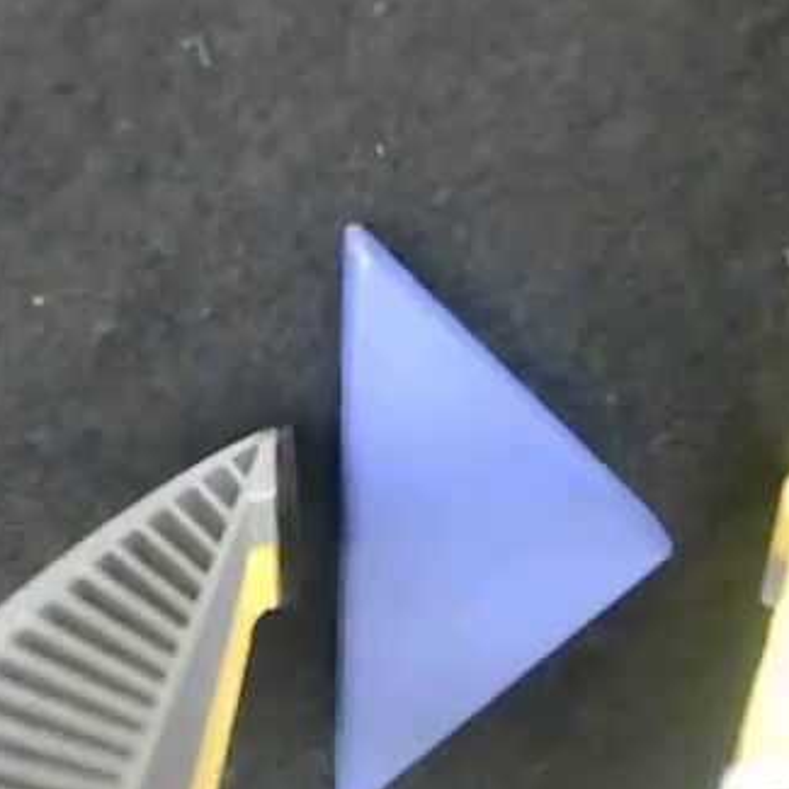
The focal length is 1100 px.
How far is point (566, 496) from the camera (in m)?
0.114
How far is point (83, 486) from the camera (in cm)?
11.6
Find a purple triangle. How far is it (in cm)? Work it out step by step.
Position in the image: (450, 537)
Edges: (340, 518), (658, 522)
Apparent size = sqrt((658 - 340)^2 + (522 - 518)^2) = 318 px
Actual size: about 3.4 cm
Distance = focal length * actual size / apparent size = 1100 * 3.4 / 318 = 11.8 cm
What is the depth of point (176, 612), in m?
0.096
